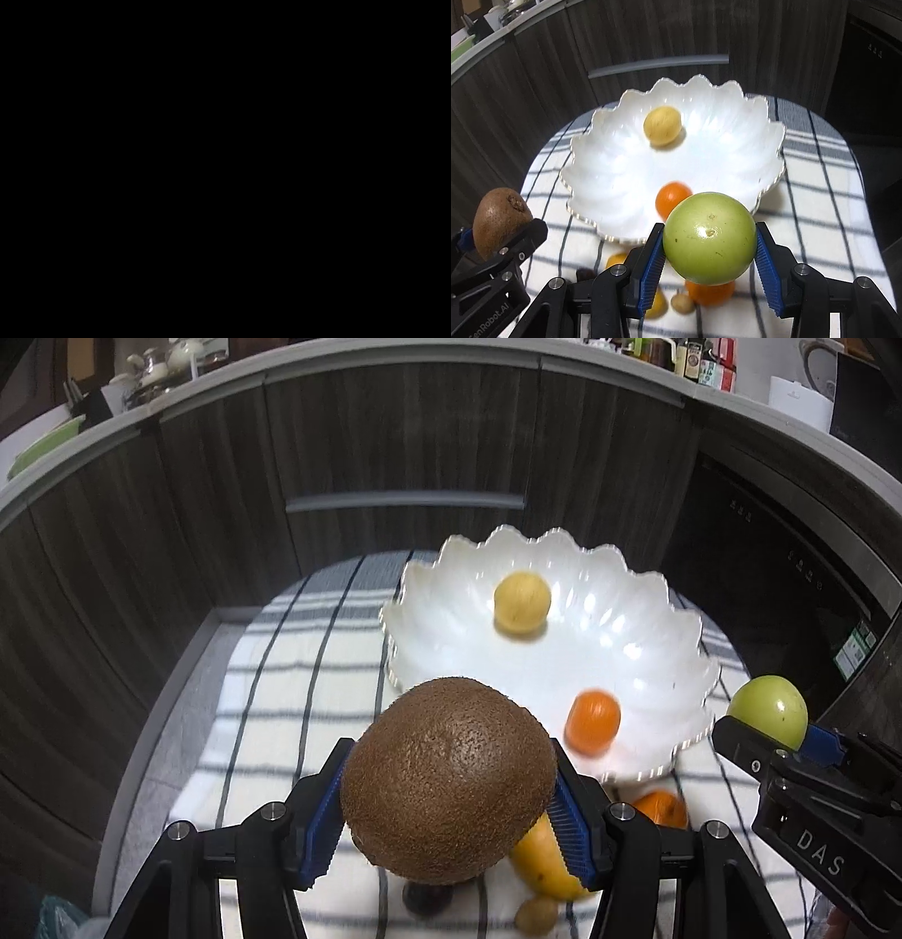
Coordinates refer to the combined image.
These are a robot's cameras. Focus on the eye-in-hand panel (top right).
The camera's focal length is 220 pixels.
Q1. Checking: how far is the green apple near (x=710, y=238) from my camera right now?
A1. Looks like 8.8 cm.

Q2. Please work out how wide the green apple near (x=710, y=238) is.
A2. About 4.3 cm, judging by the image.

